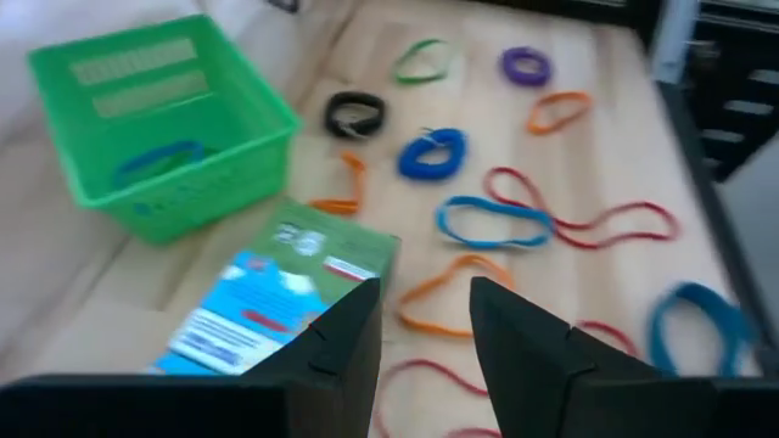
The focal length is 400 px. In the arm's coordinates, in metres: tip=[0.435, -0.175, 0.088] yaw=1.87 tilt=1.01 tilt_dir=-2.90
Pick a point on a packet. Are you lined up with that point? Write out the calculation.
Packet: at (274, 292)
Where the gripper would land if lowered vertically: (394, 391)
Error right in the picture: about -0.059 m
Error up in the picture: about 0.036 m
Picture right, in the arm's axes = (cos(yaw), sin(yaw)) = (cos(1.87), sin(1.87)) = (-0.295, 0.956)
Picture up, in the arm's axes = (-sin(yaw), cos(yaw)) = (-0.956, -0.295)
Move = error right * picture right + error up * picture up = -0.059 * (-0.295, 0.956) + 0.036 * (-0.956, -0.295) = (-0.017, -0.067) m
New position = tip + move = (0.435, -0.175) + (-0.017, -0.067) = (0.418, -0.242) m
Distance to move = sqrt((-0.017)^2 + (-0.067)^2) = 0.069 m
Lined up (within 0.02 m)? 0.069 >= 0.02, so no
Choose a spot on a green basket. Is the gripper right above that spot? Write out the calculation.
Green basket: at (231, 134)
Where the gripper would land if lowered vertically: (394, 391)
Error right in the picture: about -0.120 m
Error up in the picture: about 0.175 m
Picture right, in the arm's axes = (cos(yaw), sin(yaw)) = (cos(1.87), sin(1.87)) = (-0.295, 0.956)
Picture up, in the arm's axes = (-sin(yaw), cos(yaw)) = (-0.956, -0.295)
Move = error right * picture right + error up * picture up = -0.120 * (-0.295, 0.956) + 0.175 * (-0.956, -0.295) = (-0.132, -0.166) m
New position = tip + move = (0.435, -0.175) + (-0.132, -0.166) = (0.303, -0.341) m
Distance to move = sqrt((-0.132)^2 + (-0.166)^2) = 0.212 m
Lined up (within 0.02 m)? 0.212 >= 0.02, so no
